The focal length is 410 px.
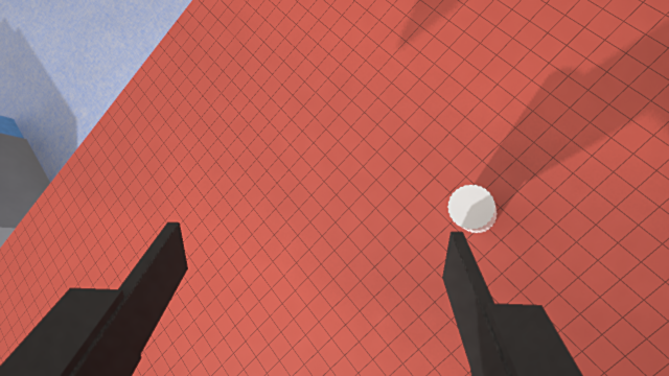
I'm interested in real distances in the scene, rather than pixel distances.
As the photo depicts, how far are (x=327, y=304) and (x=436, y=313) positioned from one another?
0.053 metres

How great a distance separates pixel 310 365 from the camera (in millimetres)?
201

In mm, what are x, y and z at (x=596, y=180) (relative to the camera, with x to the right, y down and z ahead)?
(106, -3, 166)

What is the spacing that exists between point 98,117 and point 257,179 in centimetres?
175.7

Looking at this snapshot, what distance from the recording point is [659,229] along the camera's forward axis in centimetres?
15.5

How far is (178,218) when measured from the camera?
24.7cm

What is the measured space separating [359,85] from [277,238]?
92 millimetres

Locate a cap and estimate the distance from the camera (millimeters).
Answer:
(473, 208), 152 millimeters

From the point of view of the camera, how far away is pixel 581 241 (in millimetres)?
165

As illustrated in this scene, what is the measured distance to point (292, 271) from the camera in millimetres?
212

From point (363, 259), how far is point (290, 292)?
4.4 cm

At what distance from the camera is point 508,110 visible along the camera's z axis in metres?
0.183

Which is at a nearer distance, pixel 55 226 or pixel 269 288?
pixel 269 288

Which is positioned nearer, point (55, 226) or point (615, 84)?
point (615, 84)

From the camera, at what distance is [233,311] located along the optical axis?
0.222 m

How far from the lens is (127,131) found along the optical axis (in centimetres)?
27.5

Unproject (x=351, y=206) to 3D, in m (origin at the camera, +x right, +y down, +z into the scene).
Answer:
(0.009, 0.009, 0.205)
